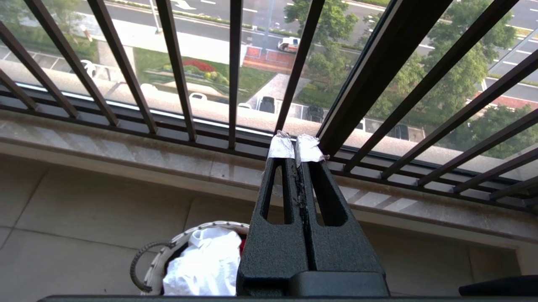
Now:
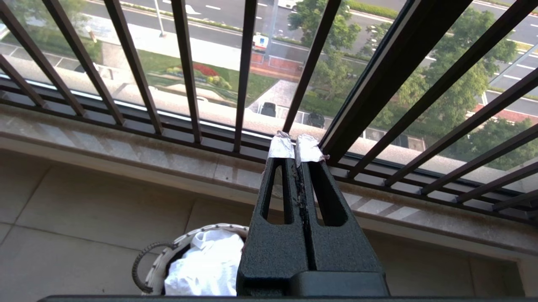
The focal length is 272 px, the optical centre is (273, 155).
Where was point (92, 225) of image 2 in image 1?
[91, 225]
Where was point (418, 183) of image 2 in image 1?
[415, 175]
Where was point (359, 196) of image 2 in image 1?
[357, 190]
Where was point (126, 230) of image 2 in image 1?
[125, 230]
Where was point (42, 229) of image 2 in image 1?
[41, 231]
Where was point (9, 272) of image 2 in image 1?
[11, 275]
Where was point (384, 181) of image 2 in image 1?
[380, 173]
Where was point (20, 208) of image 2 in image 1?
[19, 211]
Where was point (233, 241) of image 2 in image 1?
[230, 238]
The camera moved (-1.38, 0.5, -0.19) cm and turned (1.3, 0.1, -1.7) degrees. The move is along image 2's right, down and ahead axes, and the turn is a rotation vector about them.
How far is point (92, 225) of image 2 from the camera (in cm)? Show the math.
Match in image 1: (91, 225)
Lens distortion: small
Without the rotation = (91, 225) rotated by (-1.3, -0.1, 1.7) degrees = (87, 226)
Disparity in x = 87 − 92 = -5 px, too small to triangulate
Estimated depth ≈ 83.7 cm
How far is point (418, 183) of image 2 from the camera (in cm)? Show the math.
Match in image 1: (415, 175)
Lens distortion: small
Without the rotation = (415, 175) rotated by (-1.3, -0.1, 1.7) degrees = (414, 185)
Disparity in x = 414 − 418 = -4 px, too small to triangulate
Estimated depth ≈ 77.8 cm
